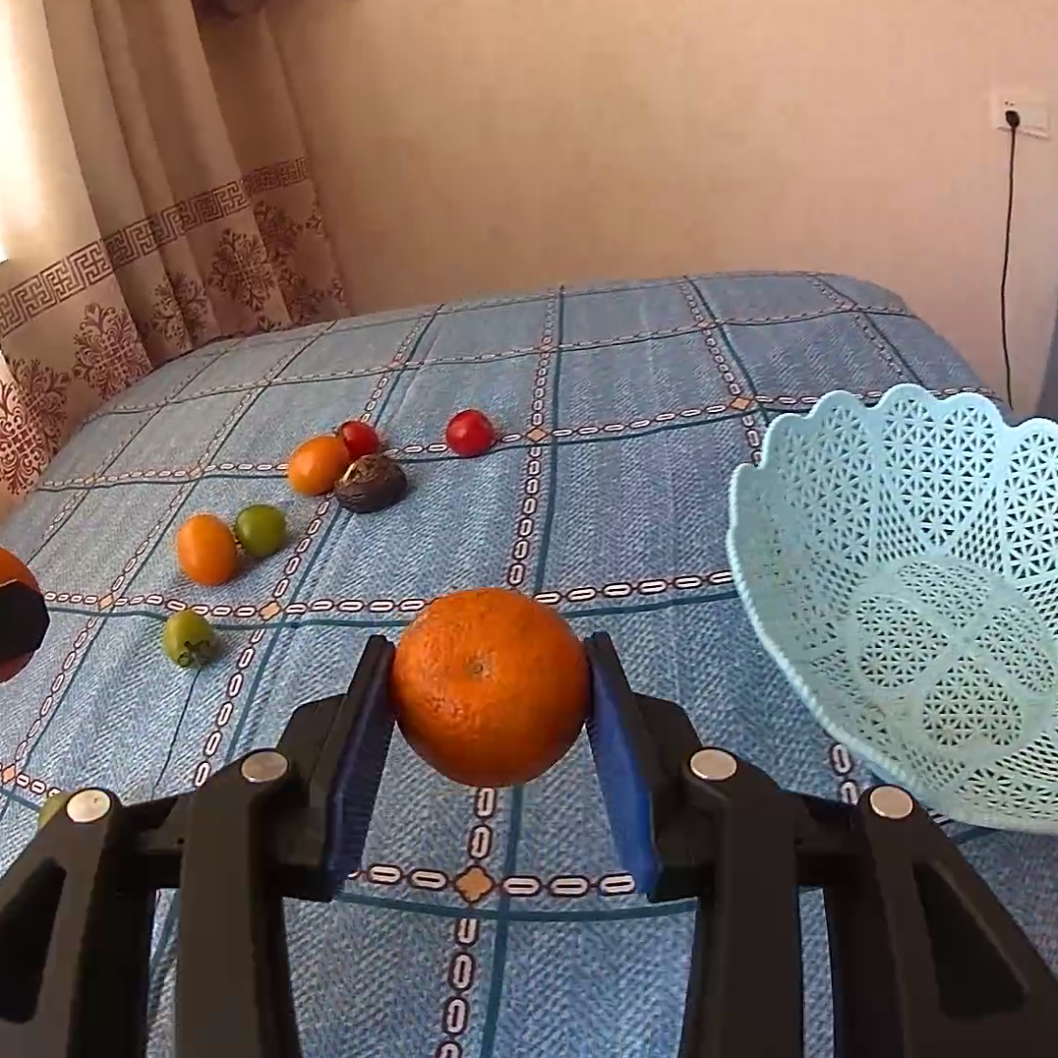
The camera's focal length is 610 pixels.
[request] What's the grasp width for the orange fruit @ column 492, row 692 in centimetres?
[reply] about 3.6 centimetres
